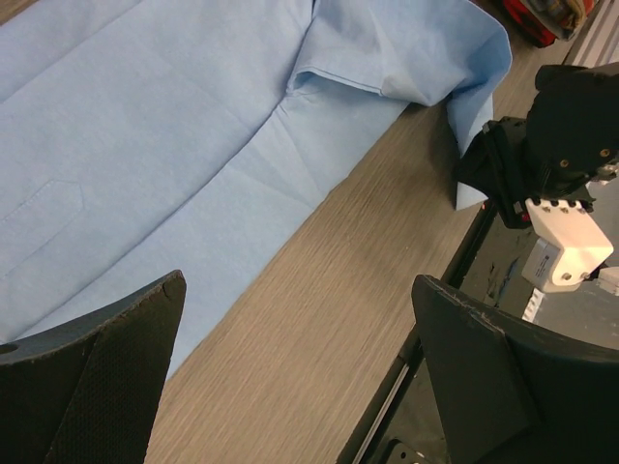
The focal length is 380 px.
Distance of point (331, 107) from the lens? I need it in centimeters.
~37.0 centimeters

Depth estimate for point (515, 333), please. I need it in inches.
~3.4 inches

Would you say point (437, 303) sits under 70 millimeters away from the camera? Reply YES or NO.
NO

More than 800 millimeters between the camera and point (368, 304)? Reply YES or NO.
NO

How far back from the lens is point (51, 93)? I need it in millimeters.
~273 millimeters

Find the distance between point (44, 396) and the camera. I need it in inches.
~2.7 inches

